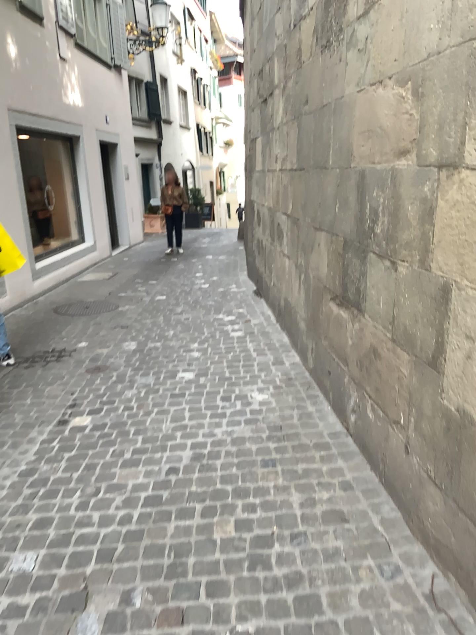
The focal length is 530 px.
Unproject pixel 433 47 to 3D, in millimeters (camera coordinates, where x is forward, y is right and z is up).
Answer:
(1733, 644, 860)

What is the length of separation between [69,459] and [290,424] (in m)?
1.22

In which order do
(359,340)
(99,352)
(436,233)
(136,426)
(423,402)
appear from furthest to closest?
(99,352) → (136,426) → (359,340) → (423,402) → (436,233)

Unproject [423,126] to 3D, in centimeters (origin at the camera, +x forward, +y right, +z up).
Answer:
(182, 64, 63)

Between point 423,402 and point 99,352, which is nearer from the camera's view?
point 423,402

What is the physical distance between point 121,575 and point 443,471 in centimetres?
122

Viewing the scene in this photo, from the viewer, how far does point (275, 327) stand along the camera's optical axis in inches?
191

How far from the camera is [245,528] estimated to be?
216 centimetres

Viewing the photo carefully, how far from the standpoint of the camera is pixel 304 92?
346 cm

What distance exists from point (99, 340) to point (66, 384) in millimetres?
1003

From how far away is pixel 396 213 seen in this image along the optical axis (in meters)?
2.11

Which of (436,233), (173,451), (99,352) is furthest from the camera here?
(99,352)

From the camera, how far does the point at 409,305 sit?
201 centimetres

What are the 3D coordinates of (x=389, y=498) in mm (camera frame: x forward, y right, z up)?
(2236, 642, -793)

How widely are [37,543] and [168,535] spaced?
1.82 feet

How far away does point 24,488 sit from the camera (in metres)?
2.61

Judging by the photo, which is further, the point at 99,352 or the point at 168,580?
the point at 99,352

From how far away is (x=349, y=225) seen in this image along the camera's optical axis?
2.71 meters

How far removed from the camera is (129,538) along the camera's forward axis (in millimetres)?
2170

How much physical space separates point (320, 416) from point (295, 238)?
4.82 ft

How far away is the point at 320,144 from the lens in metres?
3.16

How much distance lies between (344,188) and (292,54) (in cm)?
166
